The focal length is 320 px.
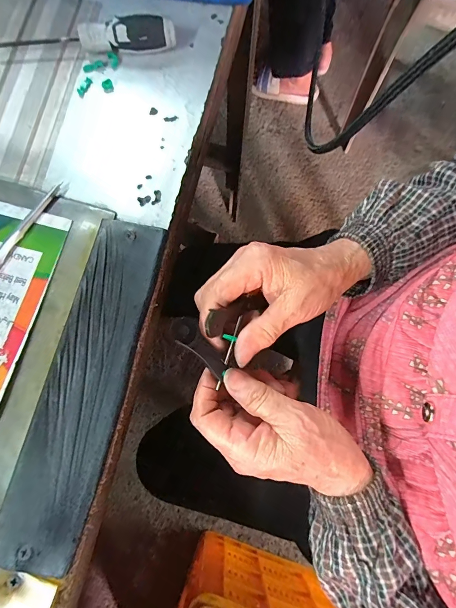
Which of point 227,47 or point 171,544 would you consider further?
point 171,544

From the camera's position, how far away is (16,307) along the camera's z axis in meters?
0.229

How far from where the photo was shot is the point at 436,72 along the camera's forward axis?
113.7 centimetres

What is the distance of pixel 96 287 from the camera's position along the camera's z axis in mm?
223

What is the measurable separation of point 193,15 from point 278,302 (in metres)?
0.285

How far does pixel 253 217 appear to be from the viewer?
1.000 metres

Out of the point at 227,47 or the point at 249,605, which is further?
the point at 249,605

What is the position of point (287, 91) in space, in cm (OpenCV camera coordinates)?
(20.1, -70.6, 113.2)

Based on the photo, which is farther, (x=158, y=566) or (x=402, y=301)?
(x=158, y=566)

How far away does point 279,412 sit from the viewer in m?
0.202

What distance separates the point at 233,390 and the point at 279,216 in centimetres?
86.8

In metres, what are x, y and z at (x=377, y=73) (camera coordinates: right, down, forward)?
(0.408, -0.627, 0.924)

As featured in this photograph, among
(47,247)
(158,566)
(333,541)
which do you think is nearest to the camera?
(333,541)

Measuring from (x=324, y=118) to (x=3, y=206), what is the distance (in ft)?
3.751

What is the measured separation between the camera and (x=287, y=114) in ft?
3.783

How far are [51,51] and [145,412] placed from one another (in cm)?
74.9

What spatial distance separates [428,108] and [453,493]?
4.541 feet

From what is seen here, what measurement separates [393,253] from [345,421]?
15.7 cm

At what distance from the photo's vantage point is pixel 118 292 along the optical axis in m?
0.225

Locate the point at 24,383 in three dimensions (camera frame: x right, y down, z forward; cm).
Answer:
(-13.7, 5.4, 21.4)

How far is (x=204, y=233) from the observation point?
2.916 ft

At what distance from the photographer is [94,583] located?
715mm

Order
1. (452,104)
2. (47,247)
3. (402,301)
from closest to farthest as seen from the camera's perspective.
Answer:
(47,247), (402,301), (452,104)
